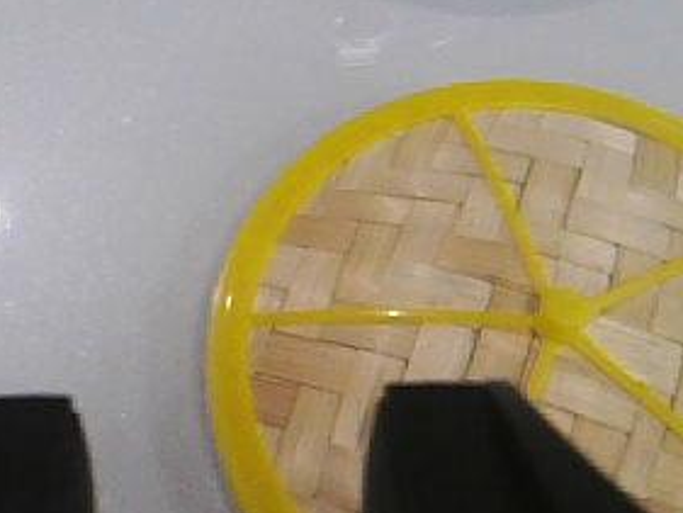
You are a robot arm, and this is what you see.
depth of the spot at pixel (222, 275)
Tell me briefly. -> From where the picture was taken, the spot at pixel (222, 275) is about 41 cm away.
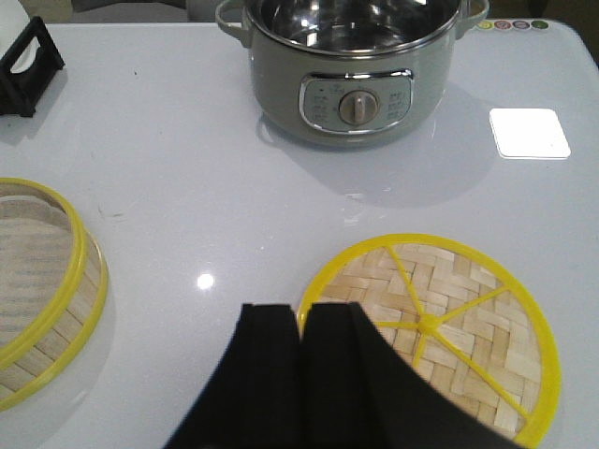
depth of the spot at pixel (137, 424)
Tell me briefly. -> From where the picture was taken, the spot at pixel (137, 424) is about 38 cm away.
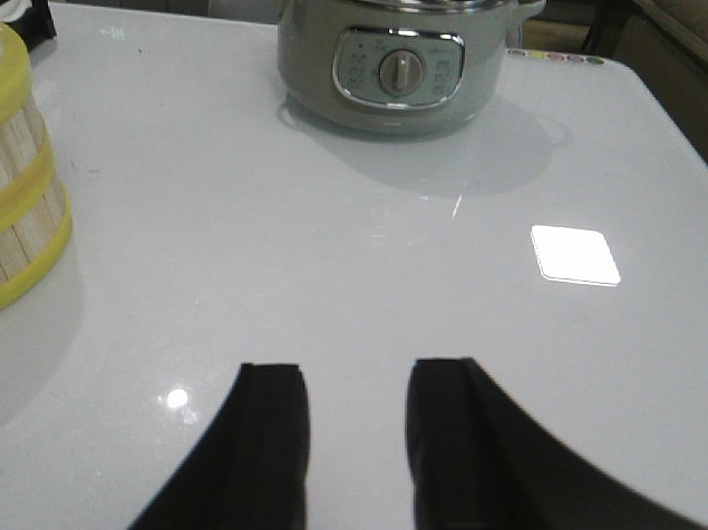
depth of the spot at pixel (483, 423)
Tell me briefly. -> From where the picture was taken, the spot at pixel (483, 423) is about 10 cm away.
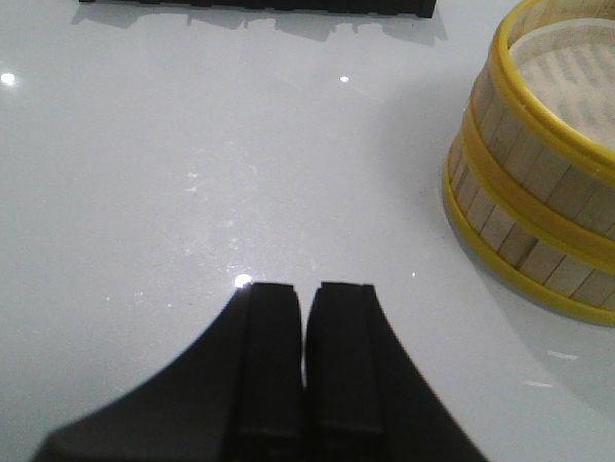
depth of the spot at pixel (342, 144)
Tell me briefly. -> From where the picture was taken, the spot at pixel (342, 144) is about 44 cm away.
